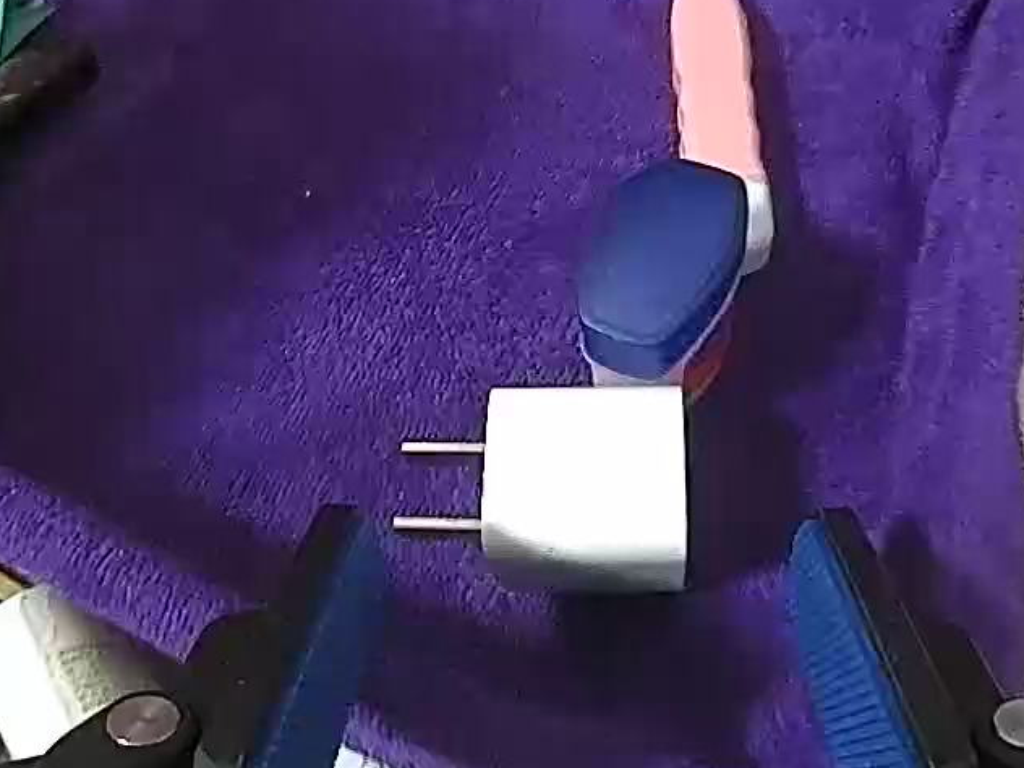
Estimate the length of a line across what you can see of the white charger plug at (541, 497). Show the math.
Real size ≈ 2.8 cm
Edges: (541, 389), (541, 585)
Apparent size = 585 − 389 = 196 px
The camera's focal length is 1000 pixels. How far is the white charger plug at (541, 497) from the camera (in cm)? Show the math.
Distance from the camera = focal length × real size / apparent size = 1000 × 2.8 / 196 = 14.3 cm
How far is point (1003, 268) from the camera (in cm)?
14.5
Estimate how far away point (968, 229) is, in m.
0.156
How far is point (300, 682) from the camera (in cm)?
8.2
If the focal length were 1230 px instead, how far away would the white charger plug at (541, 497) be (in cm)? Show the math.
Distance from the camera = focal length × real size / apparent size = 1230 × 2.8 / 196 = 17.6 cm
